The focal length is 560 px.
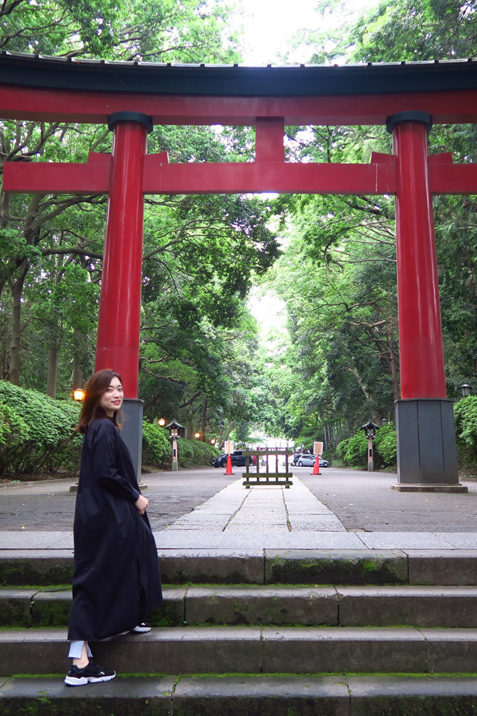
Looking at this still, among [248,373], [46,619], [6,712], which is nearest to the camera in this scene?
[6,712]

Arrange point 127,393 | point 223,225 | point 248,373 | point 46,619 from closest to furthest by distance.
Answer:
point 46,619, point 127,393, point 223,225, point 248,373

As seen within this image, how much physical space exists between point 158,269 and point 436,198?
9.49 meters

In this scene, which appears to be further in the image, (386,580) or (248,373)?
(248,373)

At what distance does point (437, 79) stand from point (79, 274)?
10677 millimetres

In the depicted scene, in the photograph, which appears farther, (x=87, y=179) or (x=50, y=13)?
(x=50, y=13)

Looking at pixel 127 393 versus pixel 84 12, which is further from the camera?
pixel 84 12

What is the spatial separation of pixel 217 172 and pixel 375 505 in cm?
642

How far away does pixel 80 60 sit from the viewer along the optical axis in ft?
31.9

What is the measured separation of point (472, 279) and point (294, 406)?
84.0ft

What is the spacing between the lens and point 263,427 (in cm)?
5175

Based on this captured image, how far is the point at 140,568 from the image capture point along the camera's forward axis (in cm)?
332

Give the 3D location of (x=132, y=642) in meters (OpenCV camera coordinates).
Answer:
(-0.64, 1.70, 3.33)

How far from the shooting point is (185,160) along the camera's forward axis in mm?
16781

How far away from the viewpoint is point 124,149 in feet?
33.1

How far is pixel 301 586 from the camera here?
3783 millimetres

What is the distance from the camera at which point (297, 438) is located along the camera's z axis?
57156mm

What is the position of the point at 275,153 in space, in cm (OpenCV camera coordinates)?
(69, -379, 1031)

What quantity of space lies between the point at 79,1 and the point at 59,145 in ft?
15.0

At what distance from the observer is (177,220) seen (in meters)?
18.9

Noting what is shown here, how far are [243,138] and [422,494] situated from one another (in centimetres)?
1320

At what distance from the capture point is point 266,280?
3544 centimetres

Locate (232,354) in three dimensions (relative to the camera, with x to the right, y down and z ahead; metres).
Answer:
(-0.35, -0.24, 33.91)
